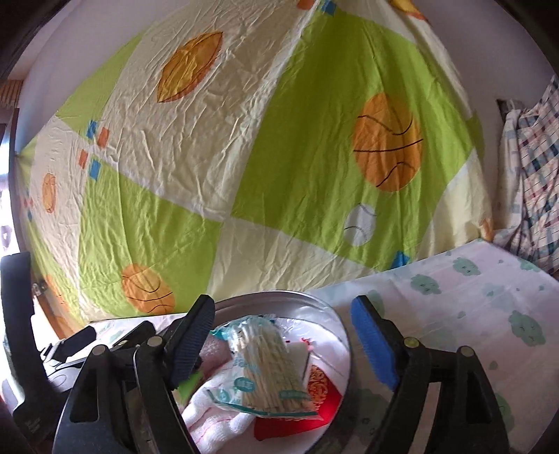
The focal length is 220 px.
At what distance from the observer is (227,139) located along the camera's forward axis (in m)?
0.296

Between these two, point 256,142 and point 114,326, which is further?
point 114,326

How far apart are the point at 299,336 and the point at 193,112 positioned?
37.3 centimetres

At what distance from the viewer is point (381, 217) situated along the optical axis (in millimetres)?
329

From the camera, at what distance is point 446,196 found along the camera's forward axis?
0.299 meters

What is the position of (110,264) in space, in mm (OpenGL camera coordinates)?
(-394, -56, -376)

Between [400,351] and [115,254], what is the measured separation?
0.509 meters

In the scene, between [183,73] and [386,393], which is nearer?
[386,393]

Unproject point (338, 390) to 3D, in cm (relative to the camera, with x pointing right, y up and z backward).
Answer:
(4.9, -13.2, -15.0)

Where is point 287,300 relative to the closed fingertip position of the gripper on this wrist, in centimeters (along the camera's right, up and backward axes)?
(0.6, -4.5, -15.5)

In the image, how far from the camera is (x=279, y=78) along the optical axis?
25.8cm

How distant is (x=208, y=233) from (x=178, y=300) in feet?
0.613

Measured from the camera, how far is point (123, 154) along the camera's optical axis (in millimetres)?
301

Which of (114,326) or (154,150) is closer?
(154,150)

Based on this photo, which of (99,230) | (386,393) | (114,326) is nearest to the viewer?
(386,393)

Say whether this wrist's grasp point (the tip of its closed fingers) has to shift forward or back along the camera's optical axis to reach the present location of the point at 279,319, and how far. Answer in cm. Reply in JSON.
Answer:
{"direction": "forward", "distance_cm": 17.5}

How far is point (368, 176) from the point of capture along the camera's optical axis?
31.1 cm

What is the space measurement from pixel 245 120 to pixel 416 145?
28.0cm

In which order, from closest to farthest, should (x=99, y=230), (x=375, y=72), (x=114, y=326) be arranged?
(x=375, y=72) → (x=99, y=230) → (x=114, y=326)

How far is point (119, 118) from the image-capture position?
0.917 feet

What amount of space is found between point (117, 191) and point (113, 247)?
12.4 cm

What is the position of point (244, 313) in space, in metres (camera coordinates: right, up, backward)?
(-0.058, -0.111, -0.309)

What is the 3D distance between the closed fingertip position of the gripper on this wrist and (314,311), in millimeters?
145

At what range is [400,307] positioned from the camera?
0.256 m

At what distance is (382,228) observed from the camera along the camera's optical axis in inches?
13.21

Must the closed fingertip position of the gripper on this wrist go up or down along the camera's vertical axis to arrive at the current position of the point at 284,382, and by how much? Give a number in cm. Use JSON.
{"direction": "down", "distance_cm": 5.7}

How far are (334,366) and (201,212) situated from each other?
11.61 inches
